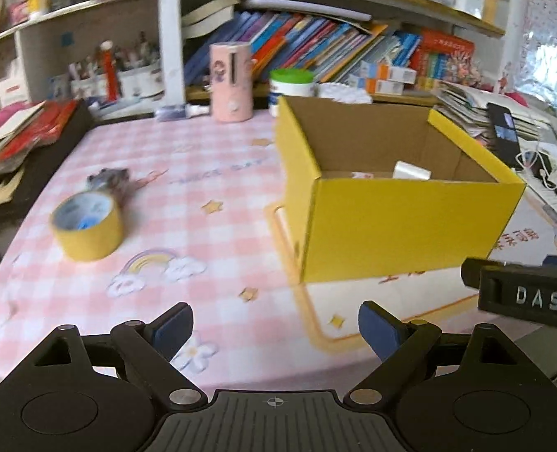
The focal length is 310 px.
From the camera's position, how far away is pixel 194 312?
262 millimetres

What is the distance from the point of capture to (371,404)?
5.6cm

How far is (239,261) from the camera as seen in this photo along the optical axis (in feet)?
1.025

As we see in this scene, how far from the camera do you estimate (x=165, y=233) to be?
33.8cm

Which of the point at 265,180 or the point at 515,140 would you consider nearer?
the point at 265,180

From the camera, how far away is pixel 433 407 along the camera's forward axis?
0.051 m

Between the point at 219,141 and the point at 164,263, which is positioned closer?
the point at 164,263

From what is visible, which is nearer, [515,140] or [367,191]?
[367,191]

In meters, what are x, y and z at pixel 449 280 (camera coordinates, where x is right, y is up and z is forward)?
(0.190, -0.060, 0.302)

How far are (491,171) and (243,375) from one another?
34.2 cm

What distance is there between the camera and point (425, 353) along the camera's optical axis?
0.075 meters

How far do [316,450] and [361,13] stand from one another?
85.0cm

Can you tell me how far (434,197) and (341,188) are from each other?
0.293 ft

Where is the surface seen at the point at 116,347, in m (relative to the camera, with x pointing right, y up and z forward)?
(-0.049, -0.036, 0.078)

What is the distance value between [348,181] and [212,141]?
1.220 ft

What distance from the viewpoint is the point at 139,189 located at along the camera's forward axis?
0.407 metres

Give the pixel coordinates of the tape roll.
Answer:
[88,225]

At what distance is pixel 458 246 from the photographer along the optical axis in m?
0.294
